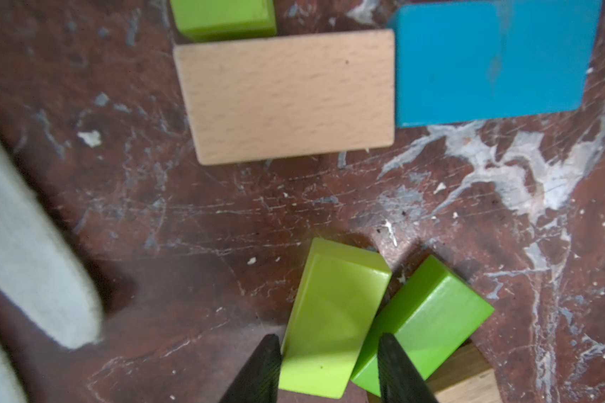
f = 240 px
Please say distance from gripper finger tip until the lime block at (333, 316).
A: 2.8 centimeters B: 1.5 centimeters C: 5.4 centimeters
B: 1.5 centimeters
